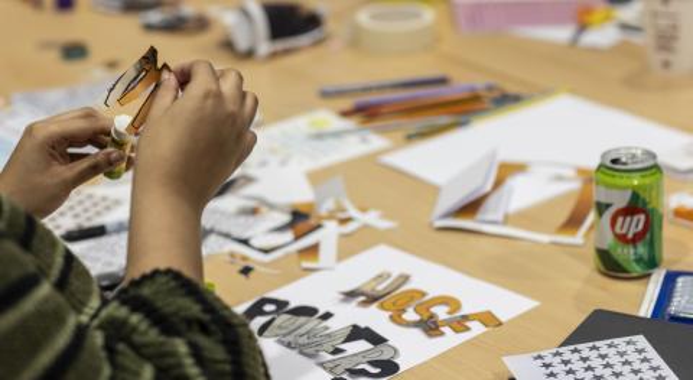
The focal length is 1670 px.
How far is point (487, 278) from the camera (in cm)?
160.8
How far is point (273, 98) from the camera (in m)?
2.080
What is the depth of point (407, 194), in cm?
178.9
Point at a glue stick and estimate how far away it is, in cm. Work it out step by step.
Position in the image: (120, 143)
Endpoints: (116, 178), (123, 114)
Size in pixels = sqrt((123 - 116)^2 + (178 - 114)^2) = 64 px
Real size: about 5.8 cm
Depth = focal length * real size / size in pixels = 1670 * 5.8 / 64 = 151.3 cm
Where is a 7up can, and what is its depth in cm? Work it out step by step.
Position in the image: (628, 213)
Endpoints: (627, 276), (630, 148)
Size in pixels = sqrt((630 - 627)^2 + (276 - 148)^2) = 128 px
Real size: about 12.0 cm
Depth = focal length * real size / size in pixels = 1670 * 12.0 / 128 = 156.6 cm
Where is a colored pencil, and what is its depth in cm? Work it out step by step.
Position in the image: (383, 85)
Endpoints: (321, 93), (449, 78)
Size in pixels = sqrt((449 - 321)^2 + (93 - 78)^2) = 129 px
Real size: about 16.0 cm
Depth = focal length * real size / size in pixels = 1670 * 16.0 / 129 = 207.1 cm
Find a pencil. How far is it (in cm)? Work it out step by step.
Position in the image: (419, 96)
Endpoints: (341, 113), (495, 84)
Size in pixels = sqrt((495 - 341)^2 + (113 - 84)^2) = 157 px
Real size: about 18.9 cm
Depth = focal length * real size / size in pixels = 1670 * 18.9 / 157 = 201.0 cm
